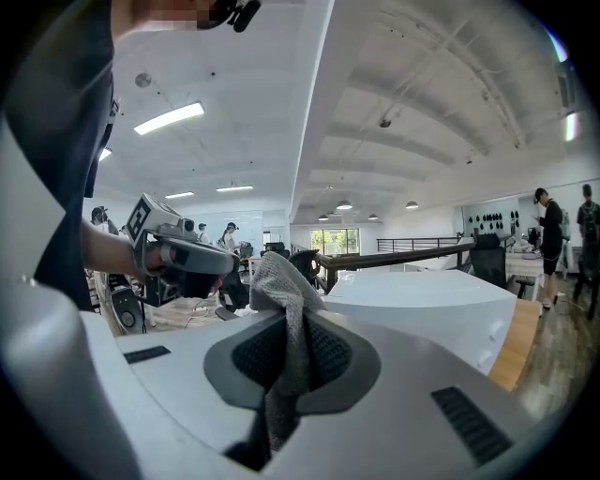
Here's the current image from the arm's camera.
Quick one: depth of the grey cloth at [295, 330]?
0.09 m
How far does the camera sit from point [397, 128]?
2.46 m
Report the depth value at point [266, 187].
4.93 m
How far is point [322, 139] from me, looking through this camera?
1.29 m
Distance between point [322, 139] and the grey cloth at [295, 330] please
1.64 m
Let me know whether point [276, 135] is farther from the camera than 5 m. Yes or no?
no
